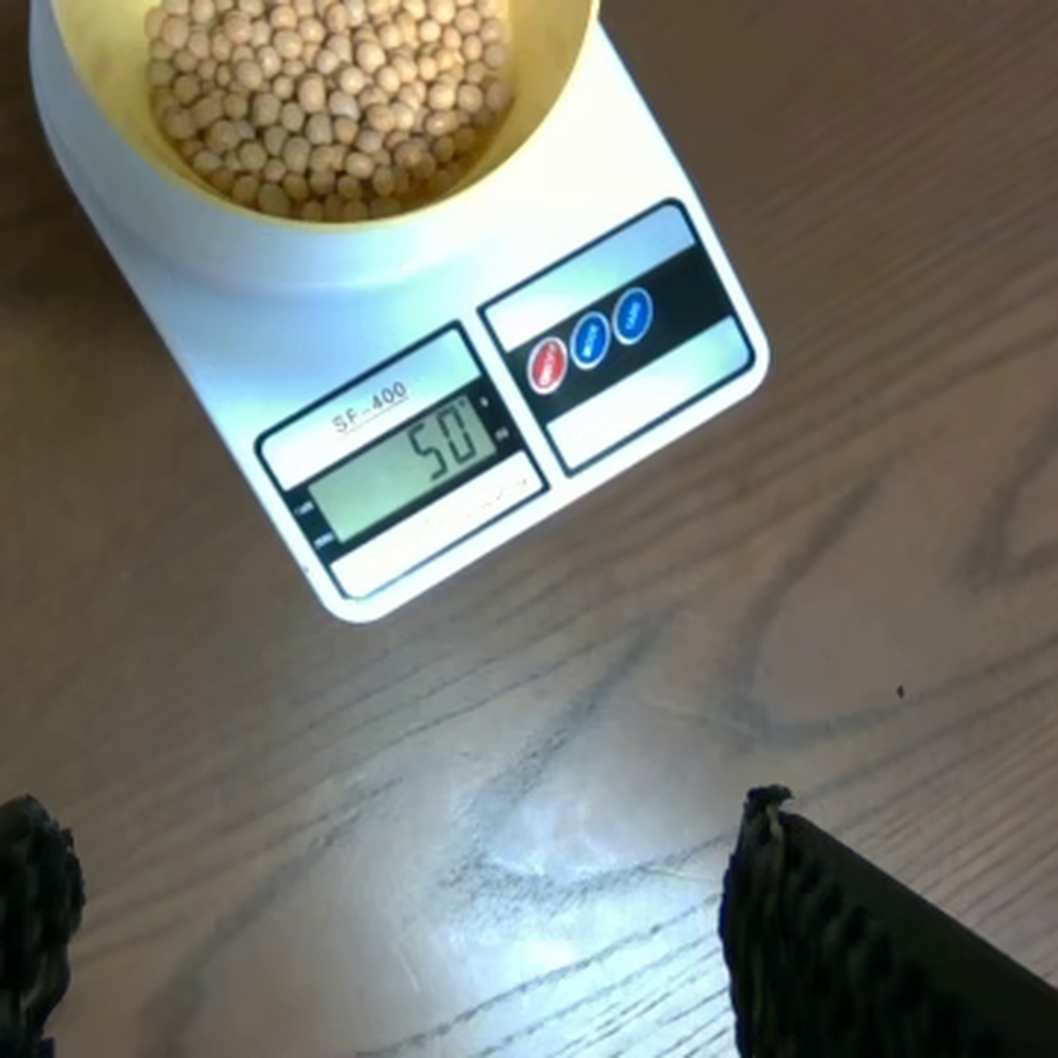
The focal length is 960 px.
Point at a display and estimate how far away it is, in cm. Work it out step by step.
Position in the image: (439, 445)
Opposite edges: (325, 514), (480, 423)
Size in pixels = √((480 - 325)² + (514 - 423)²) = 180 px
Actual size ≈ 5.1 cm
Depth = focal length · actual size / size in pixels = 960 · 5.1 / 180 = 27.2 cm
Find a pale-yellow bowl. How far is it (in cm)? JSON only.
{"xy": [98, 48], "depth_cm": 20.8}
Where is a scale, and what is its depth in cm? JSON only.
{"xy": [445, 362], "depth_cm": 26.8}
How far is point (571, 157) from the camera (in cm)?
26.8
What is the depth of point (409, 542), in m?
0.272
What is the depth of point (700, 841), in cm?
29.7
